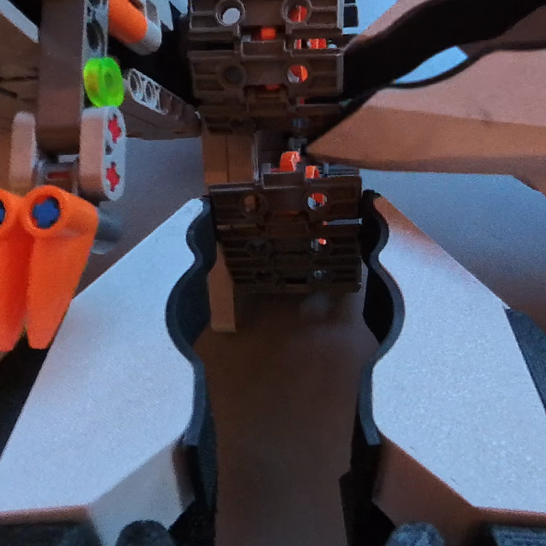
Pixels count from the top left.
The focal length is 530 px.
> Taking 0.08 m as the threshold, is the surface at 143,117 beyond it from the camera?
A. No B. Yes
B. Yes
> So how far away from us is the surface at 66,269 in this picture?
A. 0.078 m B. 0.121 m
A. 0.078 m
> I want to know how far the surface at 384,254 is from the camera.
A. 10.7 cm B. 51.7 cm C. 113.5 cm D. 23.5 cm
A. 10.7 cm
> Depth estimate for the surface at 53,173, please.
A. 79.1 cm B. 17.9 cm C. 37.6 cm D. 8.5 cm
D. 8.5 cm
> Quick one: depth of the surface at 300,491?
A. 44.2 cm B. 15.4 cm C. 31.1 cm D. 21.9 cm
B. 15.4 cm
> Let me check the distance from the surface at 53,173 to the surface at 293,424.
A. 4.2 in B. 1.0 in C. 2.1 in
A. 4.2 in
